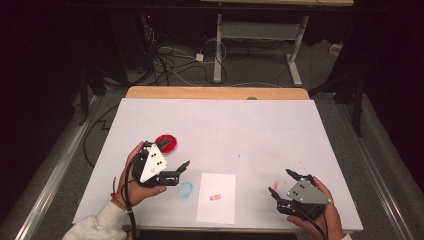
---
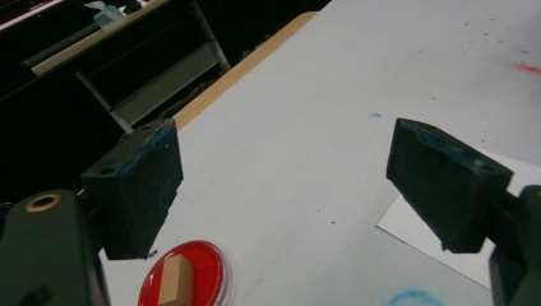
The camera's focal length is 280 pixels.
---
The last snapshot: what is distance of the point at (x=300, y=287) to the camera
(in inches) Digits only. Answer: 8.0
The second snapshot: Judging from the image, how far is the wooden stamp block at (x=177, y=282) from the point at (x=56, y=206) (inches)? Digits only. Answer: 6.4
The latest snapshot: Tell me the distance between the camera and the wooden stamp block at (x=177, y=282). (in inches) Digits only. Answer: 7.9
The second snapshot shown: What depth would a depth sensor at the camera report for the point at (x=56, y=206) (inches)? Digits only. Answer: 2.5
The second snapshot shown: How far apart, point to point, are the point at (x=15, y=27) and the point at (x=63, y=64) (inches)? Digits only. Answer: 15.8
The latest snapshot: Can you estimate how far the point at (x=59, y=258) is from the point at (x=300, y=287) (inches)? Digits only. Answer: 7.3
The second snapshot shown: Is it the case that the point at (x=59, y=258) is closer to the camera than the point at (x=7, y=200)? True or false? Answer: True.
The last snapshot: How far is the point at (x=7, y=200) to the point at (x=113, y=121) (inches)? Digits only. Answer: 24.6
